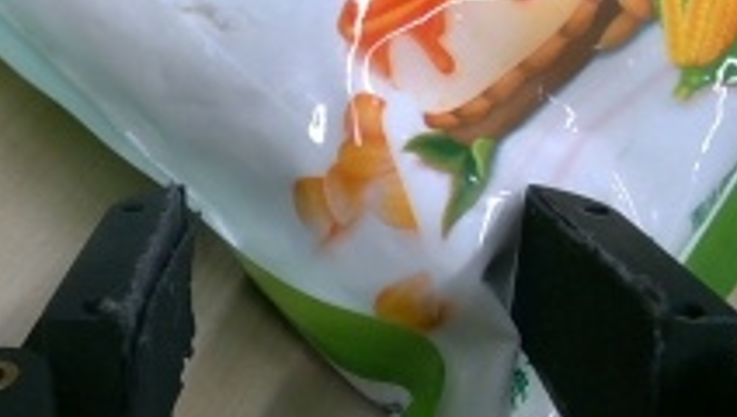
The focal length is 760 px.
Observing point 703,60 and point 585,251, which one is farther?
point 703,60

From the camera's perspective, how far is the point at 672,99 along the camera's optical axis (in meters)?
0.111

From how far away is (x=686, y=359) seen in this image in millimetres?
69

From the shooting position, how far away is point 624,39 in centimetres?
10.8

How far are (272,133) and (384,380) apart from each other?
0.044m

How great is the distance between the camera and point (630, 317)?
7.3 cm

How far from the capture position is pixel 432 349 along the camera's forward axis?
0.099 metres

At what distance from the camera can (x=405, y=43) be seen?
0.325 ft

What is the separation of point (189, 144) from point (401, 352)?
40 millimetres

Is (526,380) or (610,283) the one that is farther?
(526,380)

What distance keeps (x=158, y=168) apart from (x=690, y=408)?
0.072 meters

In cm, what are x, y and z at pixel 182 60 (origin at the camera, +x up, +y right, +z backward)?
(1.9, -2.4, -9.7)

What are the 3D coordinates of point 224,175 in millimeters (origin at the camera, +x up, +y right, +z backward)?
(4, -20, -101)

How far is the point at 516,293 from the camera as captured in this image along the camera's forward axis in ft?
0.321

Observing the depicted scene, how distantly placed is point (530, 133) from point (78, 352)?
0.064 meters

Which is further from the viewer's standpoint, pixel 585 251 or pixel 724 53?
pixel 724 53

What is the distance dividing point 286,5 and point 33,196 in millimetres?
60

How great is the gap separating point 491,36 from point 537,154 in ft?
0.055

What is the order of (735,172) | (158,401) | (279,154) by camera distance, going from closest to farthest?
(158,401) → (279,154) → (735,172)

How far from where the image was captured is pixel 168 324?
0.080 m

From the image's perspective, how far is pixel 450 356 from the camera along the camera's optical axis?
9.9 cm

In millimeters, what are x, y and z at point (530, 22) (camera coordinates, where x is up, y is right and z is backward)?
(25, 21, -104)

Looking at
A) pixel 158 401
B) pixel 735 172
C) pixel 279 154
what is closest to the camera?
pixel 158 401
